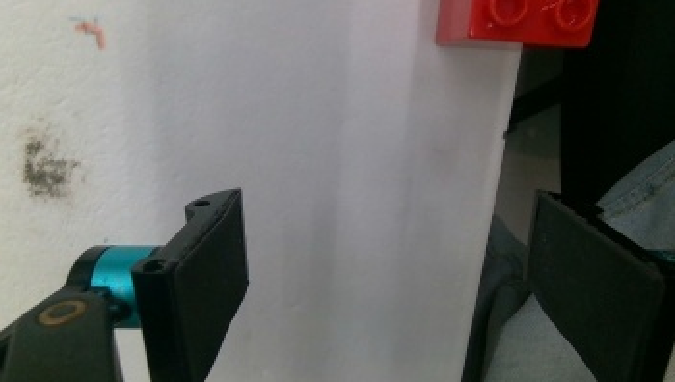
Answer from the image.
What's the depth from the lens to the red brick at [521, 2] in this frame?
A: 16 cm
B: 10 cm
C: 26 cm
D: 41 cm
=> B
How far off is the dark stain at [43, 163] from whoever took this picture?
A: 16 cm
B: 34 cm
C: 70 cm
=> A
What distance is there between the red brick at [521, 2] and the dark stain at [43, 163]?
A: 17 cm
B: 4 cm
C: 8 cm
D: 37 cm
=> A
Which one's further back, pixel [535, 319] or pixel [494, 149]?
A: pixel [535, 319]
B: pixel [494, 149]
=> A
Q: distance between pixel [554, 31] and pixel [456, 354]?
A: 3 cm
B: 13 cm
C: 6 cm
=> B
